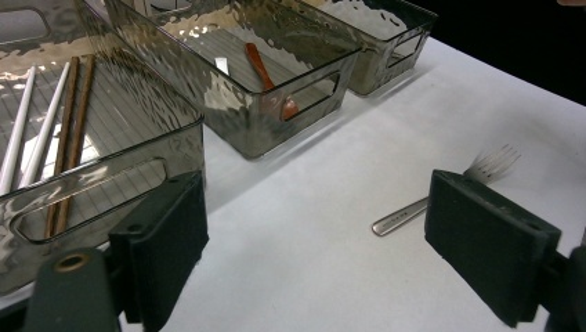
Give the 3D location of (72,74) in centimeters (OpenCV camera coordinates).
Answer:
(-23.8, -10.0, 32.3)

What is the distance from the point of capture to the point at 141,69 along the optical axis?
254 mm

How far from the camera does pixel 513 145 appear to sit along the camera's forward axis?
0.37 meters

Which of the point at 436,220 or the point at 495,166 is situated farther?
the point at 495,166

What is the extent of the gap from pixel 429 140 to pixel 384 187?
0.11m

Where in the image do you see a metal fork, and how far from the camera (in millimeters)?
(404,216), 267 millimeters

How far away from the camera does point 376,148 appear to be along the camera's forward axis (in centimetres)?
32.4

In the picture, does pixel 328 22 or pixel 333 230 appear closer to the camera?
pixel 333 230

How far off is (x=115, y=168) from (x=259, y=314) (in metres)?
0.13

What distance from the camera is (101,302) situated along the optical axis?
0.164 feet

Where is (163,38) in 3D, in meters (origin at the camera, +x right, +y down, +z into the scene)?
(-0.121, -0.121, 0.282)

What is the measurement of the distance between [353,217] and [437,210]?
16.9cm

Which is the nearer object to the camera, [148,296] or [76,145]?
[148,296]

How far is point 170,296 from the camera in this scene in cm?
7.3

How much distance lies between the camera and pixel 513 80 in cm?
49.0

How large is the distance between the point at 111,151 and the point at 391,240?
25.6 cm

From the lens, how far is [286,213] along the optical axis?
251 mm

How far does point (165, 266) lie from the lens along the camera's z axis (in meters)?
0.07
